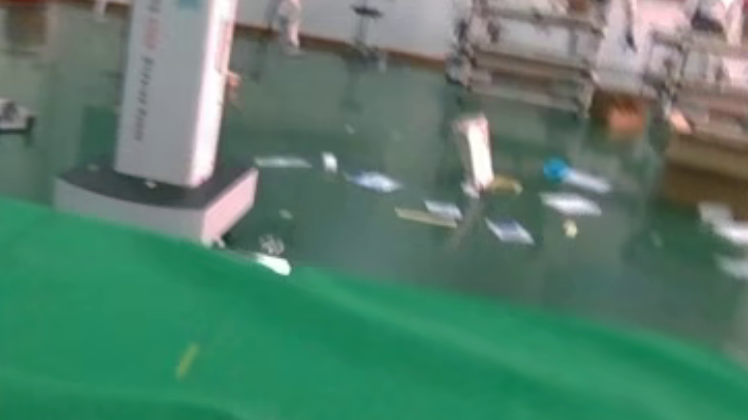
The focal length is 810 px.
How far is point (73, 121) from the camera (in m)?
4.423
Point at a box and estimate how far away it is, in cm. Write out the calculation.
Location: (713, 162)
Edge pixels: (722, 204), (740, 134)
Size in the image = sqrt((740 - 722)^2 + (204 - 134)^2) = 72 px
Actual size: about 39.0 cm
Depth = focal length * actual size / size in the image = 810 * 39.0 / 72 = 438.8 cm
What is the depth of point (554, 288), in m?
3.086
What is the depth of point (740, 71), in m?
6.982
